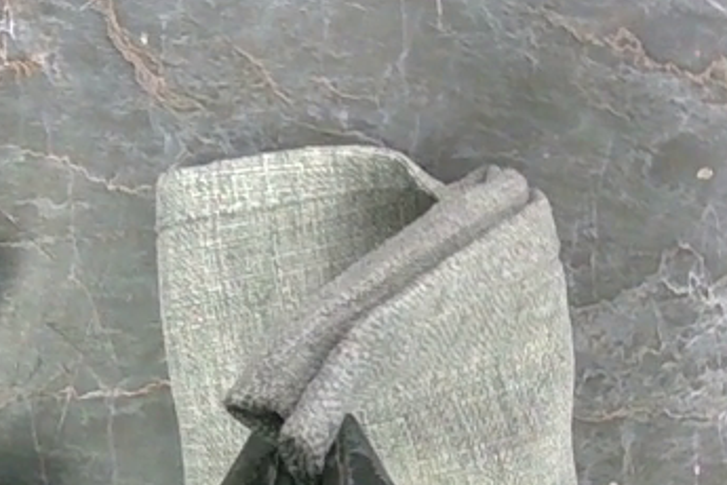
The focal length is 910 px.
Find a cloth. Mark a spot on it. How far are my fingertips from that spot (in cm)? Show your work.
Where the fingertips would meet: at (310, 433), depth ~ 15.0 cm
Cloth: at (359, 279), depth ~ 15.0 cm
Forward = object depth - fingertip depth = 15.0 - 15.0 = 0.0 cm
Right of the fingertips ~ 0.8 cm
Down from the fingertips ~ -2.5 cm
Straight-line distance = sqrt(forward**2 + right**2 + down**2) = sqrt(0.0**2 + 0.8**2 + (-2.5)**2) = 2.6 cm
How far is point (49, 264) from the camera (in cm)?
18.6
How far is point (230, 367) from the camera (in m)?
0.18
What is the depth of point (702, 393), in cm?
20.6
